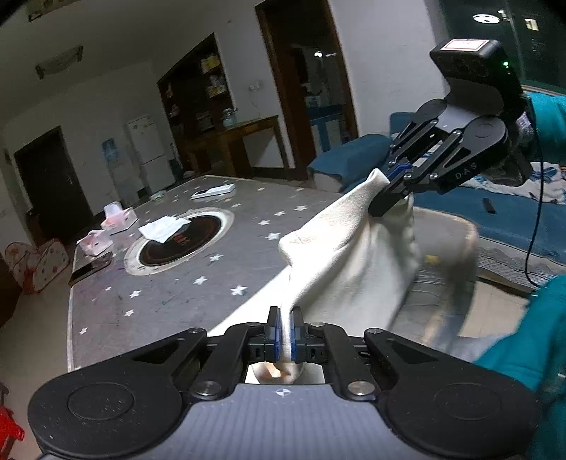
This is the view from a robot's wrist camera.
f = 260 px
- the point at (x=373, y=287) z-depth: 0.22 m
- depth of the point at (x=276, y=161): 2.99 m
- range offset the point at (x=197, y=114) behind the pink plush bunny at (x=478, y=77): pink plush bunny not visible
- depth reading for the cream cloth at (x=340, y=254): 0.18 m
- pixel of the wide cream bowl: no wide cream bowl in this image
